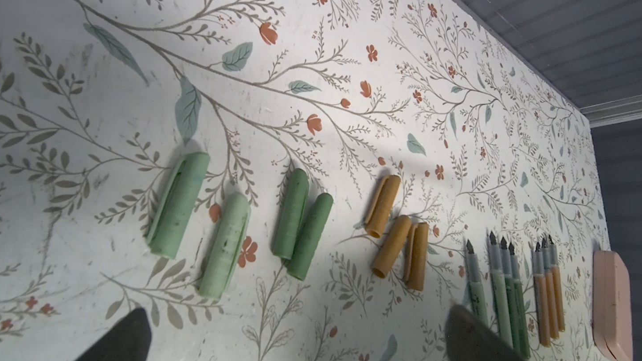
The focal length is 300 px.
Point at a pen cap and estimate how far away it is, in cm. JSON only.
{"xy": [173, 214], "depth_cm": 16.1}
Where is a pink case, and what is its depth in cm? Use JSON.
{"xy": [610, 286], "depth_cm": 50.3}
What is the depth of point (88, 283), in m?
0.14
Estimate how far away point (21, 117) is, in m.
0.14
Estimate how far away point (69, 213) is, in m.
0.14
